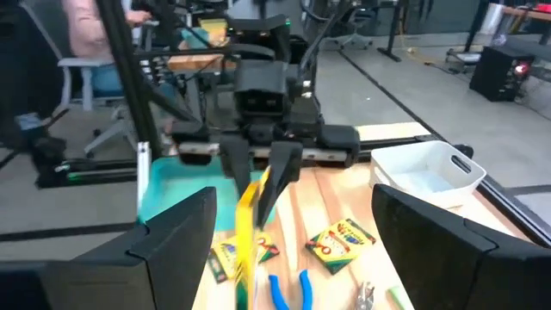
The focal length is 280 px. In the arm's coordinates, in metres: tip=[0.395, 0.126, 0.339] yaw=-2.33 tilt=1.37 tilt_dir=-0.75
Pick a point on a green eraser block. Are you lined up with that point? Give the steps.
Green eraser block: pixel (397, 294)
Spot straight below the gripper: below the image
Error right in the image ≈ 0.157 m
Error up in the image ≈ 0.166 m
Image right, in the arm's axes = (cos(yaw), sin(yaw)) = (cos(-2.33), sin(-2.33)) = (-0.688, -0.725)
Image up, in the arm's axes = (-sin(yaw), cos(yaw)) = (0.725, -0.688)
Move = error right × image right + error up × image up = 0.157 × (-0.688, -0.725) + 0.166 × (0.725, -0.688) = (0.012, -0.228) m
Target = tip + move = (0.395, 0.126) + (0.012, -0.228) = (0.407, -0.102) m
Distance to move = √(0.012² + (-0.228)²) = 0.228 m
Lined up (within 0.02 m)? 0.228 ≥ 0.02, so no
